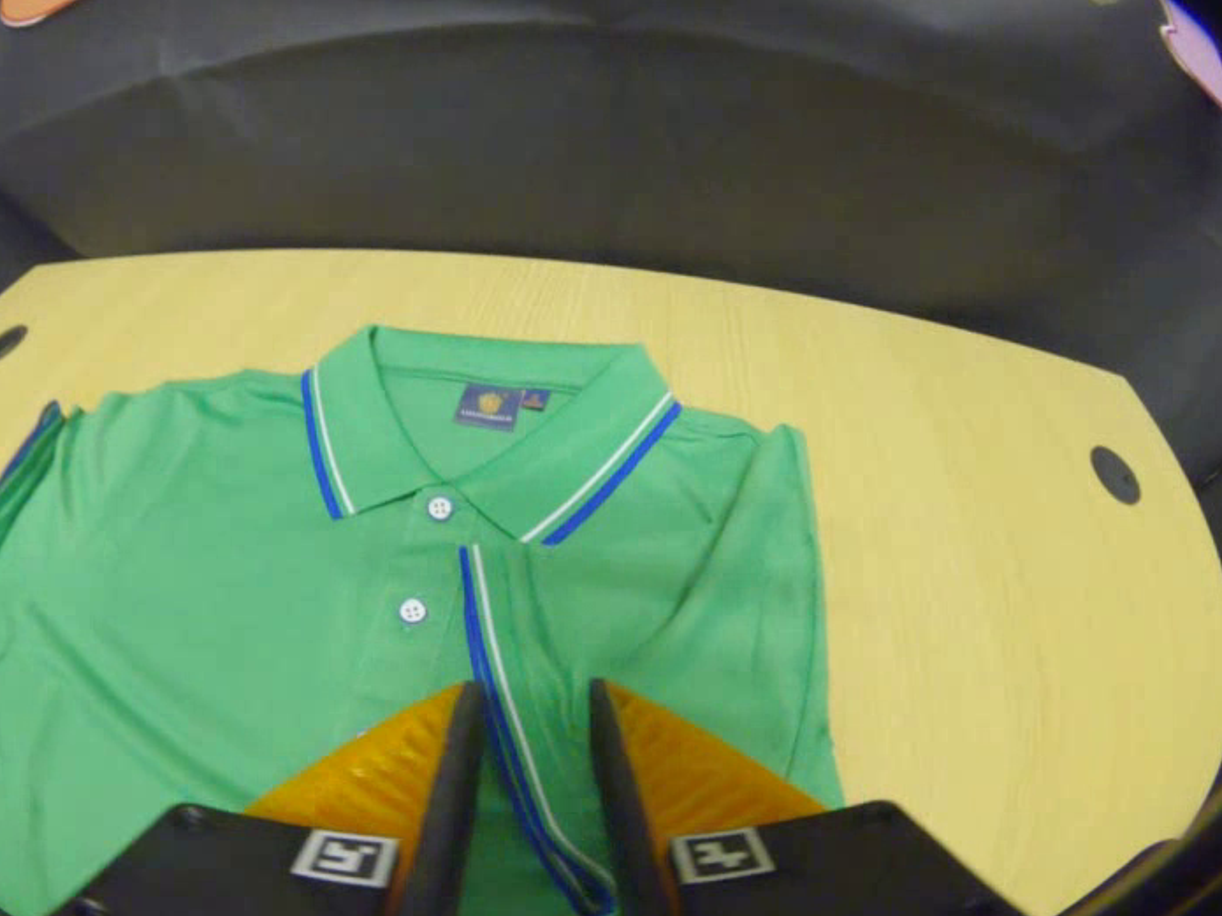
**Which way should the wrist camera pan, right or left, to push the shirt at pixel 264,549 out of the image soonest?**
right

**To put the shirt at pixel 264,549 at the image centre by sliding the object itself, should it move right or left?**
right

